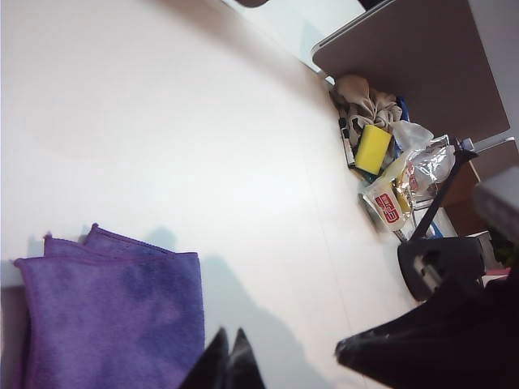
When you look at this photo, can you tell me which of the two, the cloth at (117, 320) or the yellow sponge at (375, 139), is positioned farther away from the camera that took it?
the yellow sponge
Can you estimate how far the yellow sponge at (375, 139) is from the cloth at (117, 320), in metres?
0.728 metres
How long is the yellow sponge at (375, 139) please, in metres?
0.105 metres
